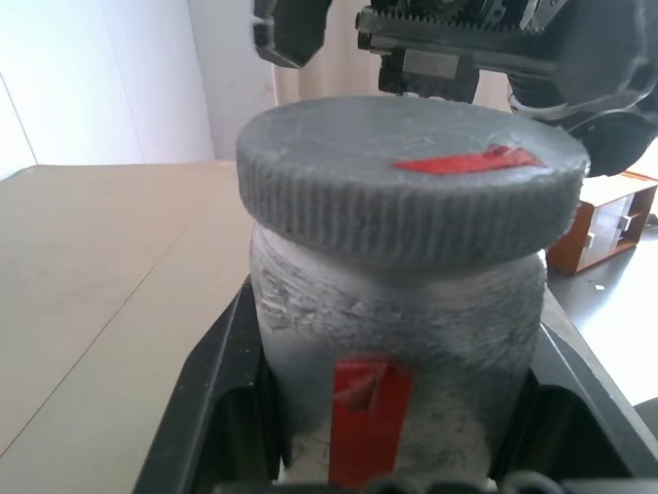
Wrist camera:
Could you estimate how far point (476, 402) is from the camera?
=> 2.3 in
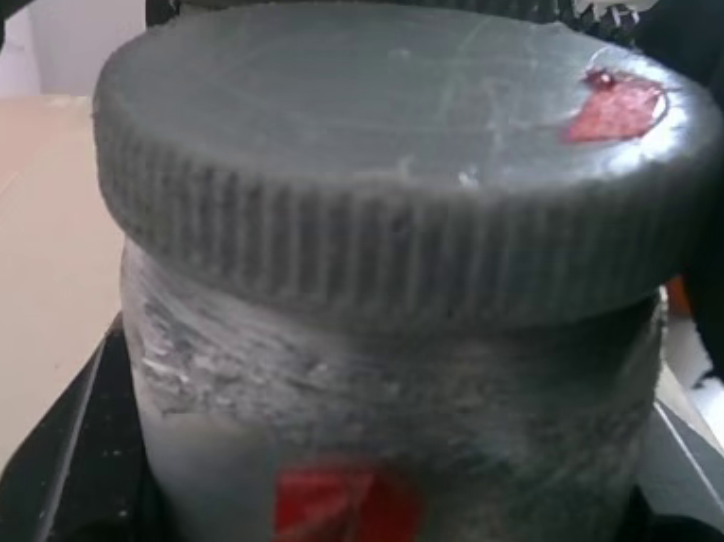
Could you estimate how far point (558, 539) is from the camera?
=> 2.4 in
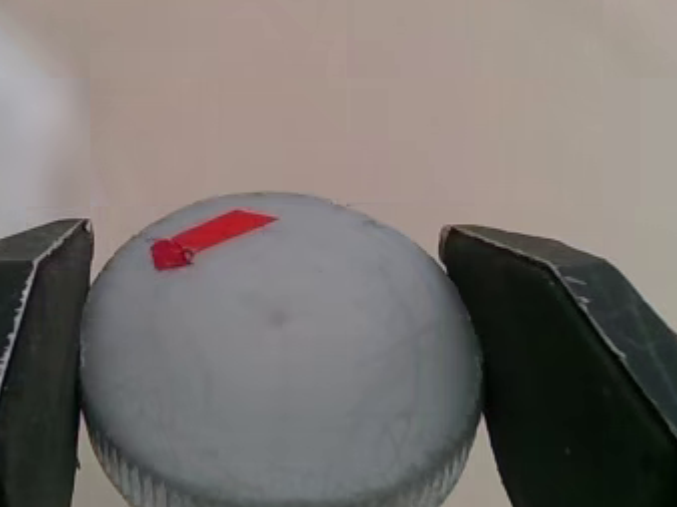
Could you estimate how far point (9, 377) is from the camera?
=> 2.4 in
